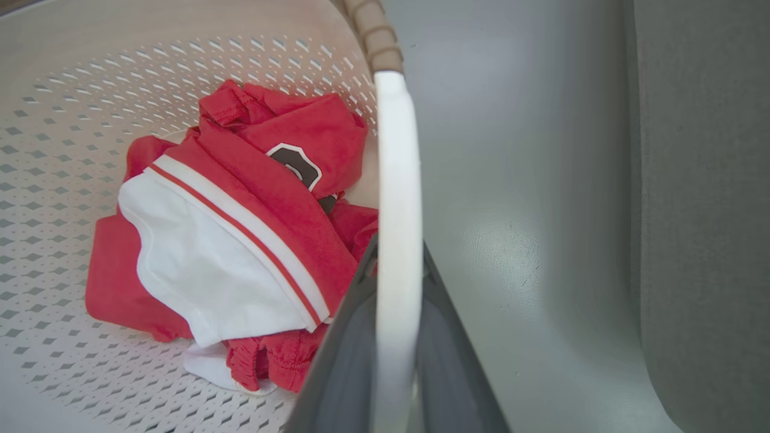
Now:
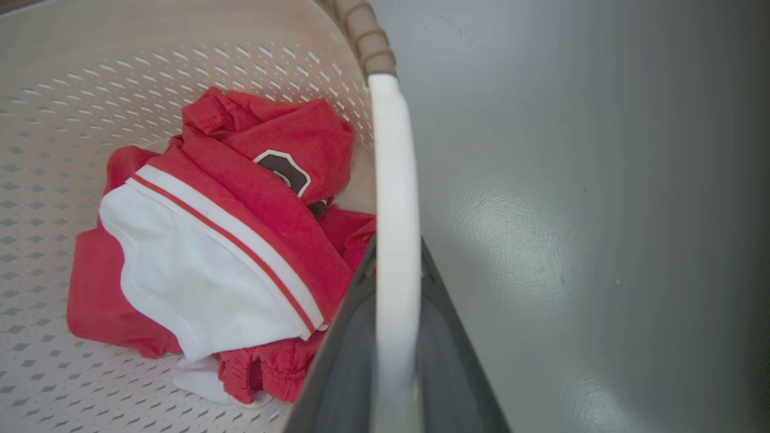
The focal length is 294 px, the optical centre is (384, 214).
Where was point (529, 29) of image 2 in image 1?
[478, 76]
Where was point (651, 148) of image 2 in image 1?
[546, 139]
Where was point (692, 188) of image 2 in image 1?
[570, 160]
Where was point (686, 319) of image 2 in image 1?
[570, 232]
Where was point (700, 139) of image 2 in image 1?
[574, 132]
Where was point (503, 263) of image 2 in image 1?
[466, 206]
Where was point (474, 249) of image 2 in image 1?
[450, 199]
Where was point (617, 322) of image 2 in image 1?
[532, 236]
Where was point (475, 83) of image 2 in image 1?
[449, 106]
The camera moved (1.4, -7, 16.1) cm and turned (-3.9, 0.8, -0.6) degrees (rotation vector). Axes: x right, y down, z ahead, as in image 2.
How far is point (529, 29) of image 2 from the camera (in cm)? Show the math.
Match in image 1: (478, 76)
Lens distortion: small
Without the rotation = (478, 76) rotated by (3.9, -0.8, 0.6) degrees = (478, 52)
Parallax in x = 478 - 529 = -51 px
Pixels from centre = 478 - 384 = 94 px
Depth = (focal length * move right - pixels from centre * move ahead) / parallax = (294 * 1.4 - 94 * 16.1) / (-51) = (411.6 - 1513.4) / (-51) = -1101.8 / (-51) = 21.6 cm
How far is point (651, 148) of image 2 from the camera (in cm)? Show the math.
Match in image 1: (546, 139)
Lens distortion: too large to triangulate
Depth ~ 19.4 cm
